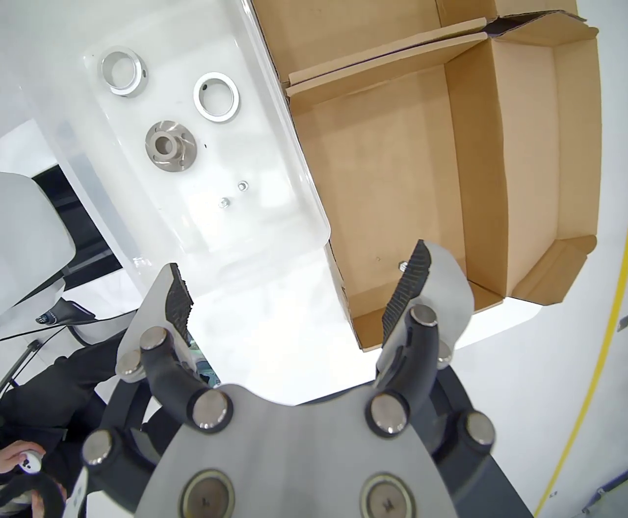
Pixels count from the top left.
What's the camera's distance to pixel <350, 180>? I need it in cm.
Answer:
Looks like 30.4 centimeters.
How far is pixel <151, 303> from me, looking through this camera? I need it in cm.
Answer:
It's roughly 9.4 centimeters from the lens.
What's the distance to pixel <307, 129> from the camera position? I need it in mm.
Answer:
It's about 282 millimeters away.
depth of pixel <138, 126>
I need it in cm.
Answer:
Roughly 26.7 centimeters.
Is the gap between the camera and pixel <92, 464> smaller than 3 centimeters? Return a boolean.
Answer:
False
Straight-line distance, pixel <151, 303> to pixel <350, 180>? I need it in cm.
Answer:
They're about 26.8 centimeters apart.
